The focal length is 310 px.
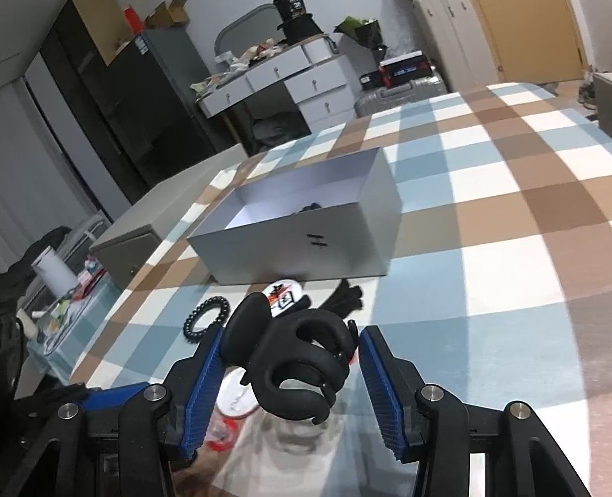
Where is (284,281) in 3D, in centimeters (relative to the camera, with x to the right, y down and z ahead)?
(-1.8, 2.8, 26.1)

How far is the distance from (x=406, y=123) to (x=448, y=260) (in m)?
0.358

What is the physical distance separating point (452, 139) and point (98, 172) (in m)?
3.168

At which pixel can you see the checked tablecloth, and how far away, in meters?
(538,254), 0.165 meters

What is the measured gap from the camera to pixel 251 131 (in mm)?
2150

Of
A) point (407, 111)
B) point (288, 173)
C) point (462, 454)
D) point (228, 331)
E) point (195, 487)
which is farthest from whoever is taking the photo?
point (407, 111)

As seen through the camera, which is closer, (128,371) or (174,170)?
(128,371)

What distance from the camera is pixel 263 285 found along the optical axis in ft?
0.932

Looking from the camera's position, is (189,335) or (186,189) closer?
(189,335)

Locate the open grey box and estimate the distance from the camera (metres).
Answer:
(302, 244), 0.232 metres

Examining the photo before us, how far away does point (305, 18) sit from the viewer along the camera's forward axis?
1.407 metres

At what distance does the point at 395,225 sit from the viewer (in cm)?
25.2

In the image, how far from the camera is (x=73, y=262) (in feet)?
4.510

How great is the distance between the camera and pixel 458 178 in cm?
28.0

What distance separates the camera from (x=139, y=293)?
1.347 feet

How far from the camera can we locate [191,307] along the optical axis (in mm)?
310

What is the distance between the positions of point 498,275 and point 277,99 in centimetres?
224.2

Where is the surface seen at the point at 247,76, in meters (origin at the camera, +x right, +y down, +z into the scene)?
(-0.342, -1.029, 1.630)

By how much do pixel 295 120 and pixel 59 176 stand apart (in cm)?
258.7
